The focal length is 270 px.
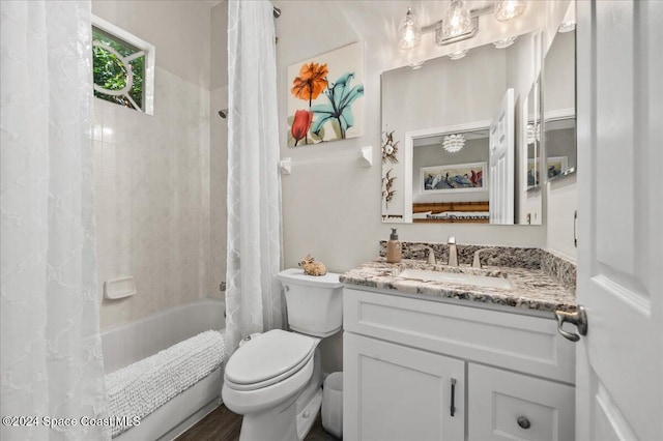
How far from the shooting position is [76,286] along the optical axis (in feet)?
2.97

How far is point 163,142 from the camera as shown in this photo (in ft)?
6.72

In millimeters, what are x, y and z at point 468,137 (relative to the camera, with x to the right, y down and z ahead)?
(718, -436, 1414)

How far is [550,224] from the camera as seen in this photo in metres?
1.21

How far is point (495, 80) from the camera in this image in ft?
4.46

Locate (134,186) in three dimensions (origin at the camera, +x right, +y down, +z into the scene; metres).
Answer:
(-1.36, -0.23, 1.87)

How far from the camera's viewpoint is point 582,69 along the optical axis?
0.61 metres

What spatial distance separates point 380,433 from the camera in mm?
1091

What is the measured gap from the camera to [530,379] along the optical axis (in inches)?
33.1

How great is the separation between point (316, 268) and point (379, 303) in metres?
0.61

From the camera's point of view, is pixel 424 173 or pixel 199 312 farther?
pixel 199 312

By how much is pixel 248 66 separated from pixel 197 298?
1.83 m

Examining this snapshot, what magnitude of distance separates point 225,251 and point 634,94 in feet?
7.76

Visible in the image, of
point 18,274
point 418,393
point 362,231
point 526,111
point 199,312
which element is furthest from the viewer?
point 199,312

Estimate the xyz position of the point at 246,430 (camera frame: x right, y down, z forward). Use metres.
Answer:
(-0.37, 0.91, 1.17)

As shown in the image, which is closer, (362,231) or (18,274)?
(18,274)

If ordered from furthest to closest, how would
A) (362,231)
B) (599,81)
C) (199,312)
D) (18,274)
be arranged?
(199,312) > (362,231) > (18,274) > (599,81)

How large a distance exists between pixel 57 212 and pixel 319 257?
129cm

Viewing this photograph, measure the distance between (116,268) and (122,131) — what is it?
91 centimetres

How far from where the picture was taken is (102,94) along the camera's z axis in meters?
1.75

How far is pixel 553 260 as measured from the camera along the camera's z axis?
1113 millimetres

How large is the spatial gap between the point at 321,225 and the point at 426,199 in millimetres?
696
